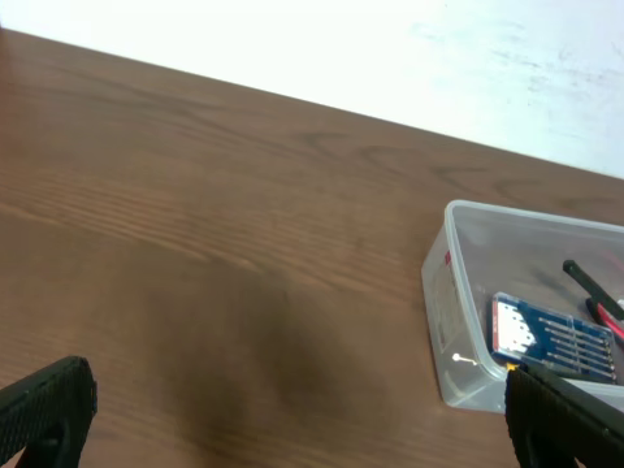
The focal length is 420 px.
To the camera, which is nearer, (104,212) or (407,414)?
(407,414)

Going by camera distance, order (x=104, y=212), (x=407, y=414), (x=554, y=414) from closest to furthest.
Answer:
(x=554, y=414), (x=407, y=414), (x=104, y=212)

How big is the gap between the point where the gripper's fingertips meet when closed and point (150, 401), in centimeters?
29.3

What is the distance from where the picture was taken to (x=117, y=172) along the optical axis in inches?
19.51

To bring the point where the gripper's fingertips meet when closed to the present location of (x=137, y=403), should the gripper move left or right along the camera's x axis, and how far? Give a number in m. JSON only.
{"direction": "left", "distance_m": 0.137}

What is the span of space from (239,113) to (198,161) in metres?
0.124

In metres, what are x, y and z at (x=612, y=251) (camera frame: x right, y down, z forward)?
(0.323, 0.019, 0.458)

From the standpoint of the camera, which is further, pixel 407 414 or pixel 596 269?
pixel 596 269

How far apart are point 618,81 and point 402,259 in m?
0.391

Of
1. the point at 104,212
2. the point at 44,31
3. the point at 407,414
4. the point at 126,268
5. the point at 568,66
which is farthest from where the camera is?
the point at 44,31

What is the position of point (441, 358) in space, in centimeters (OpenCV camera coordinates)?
(11.8, 11.4, 38.9)

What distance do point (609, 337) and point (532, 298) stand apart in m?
0.080

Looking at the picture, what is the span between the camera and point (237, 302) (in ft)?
1.352

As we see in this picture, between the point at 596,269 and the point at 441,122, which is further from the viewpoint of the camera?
the point at 441,122

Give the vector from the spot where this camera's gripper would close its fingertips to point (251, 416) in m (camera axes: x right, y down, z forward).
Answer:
(-0.047, 0.117, 0.251)

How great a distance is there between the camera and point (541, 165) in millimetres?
666

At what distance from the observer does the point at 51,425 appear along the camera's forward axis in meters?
0.079

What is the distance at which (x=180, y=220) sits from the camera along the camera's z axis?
466mm

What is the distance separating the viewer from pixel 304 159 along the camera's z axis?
574mm

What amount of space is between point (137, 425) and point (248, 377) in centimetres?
9.5

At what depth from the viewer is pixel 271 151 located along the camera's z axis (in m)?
0.571

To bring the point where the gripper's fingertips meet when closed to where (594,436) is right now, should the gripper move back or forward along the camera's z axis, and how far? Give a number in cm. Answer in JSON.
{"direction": "back", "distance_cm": 2.6}

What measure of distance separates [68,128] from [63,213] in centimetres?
15.1

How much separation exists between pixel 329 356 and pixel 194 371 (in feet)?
0.402

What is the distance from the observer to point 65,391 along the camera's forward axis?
83 mm

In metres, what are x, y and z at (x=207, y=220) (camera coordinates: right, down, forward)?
(-0.118, -0.015, 0.473)

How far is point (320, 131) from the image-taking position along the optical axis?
620 millimetres
